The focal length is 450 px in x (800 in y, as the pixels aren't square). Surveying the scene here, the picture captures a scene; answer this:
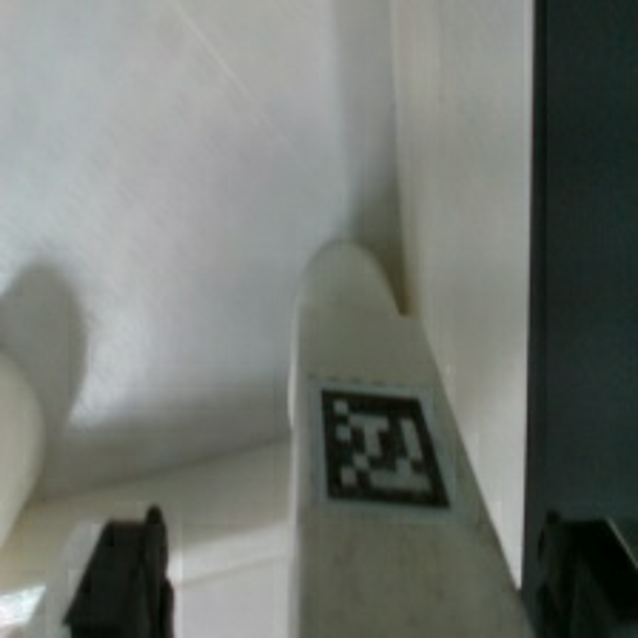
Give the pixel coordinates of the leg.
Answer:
[380, 457]

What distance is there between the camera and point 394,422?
0.075 meters

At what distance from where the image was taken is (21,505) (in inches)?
5.84

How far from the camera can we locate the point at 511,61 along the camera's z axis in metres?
0.101

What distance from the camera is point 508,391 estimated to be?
120 millimetres

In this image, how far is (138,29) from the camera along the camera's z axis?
122 millimetres

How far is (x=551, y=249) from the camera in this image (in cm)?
14.3

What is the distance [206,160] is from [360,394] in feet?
0.240

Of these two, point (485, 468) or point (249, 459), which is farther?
point (249, 459)

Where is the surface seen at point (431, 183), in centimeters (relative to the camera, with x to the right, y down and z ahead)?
(2.6, -1.8, 10.8)

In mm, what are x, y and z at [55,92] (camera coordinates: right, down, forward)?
(-74, -34, 125)

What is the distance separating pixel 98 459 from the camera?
0.490ft

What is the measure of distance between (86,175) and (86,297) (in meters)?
0.022

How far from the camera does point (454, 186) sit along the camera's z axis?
108mm

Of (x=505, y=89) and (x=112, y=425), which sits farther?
(x=112, y=425)

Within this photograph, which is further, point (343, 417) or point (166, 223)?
point (166, 223)

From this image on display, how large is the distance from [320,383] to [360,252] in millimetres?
58
